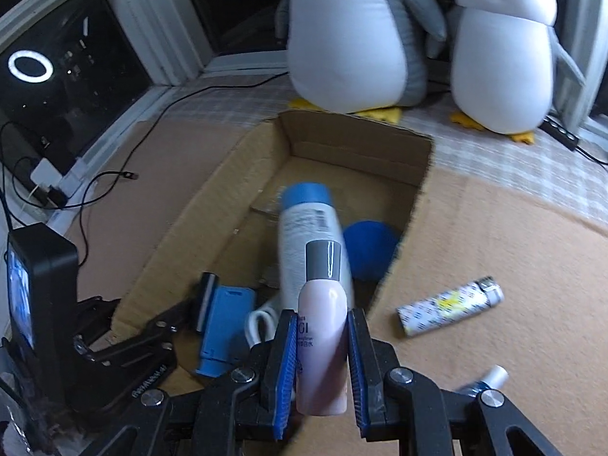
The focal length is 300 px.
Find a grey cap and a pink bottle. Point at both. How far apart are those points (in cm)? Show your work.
Grey cap: at (324, 253), depth ≈ 12.4 cm
Pink bottle: at (321, 378), depth ≈ 10.5 cm
Offset in the image plane ≈ 4.6 cm
Depth offset = 12.4 − 10.5 = 1.9 cm
Total distance = √(offset in the image plane² + depth offset²) = √(4.6² + 1.9²) = 5.0 cm
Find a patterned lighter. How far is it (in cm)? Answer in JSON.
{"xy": [447, 308], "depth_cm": 19.8}
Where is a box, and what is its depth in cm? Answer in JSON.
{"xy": [374, 166], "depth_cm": 27.5}
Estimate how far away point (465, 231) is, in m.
0.238
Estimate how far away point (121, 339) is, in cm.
18.9
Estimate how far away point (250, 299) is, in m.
0.233
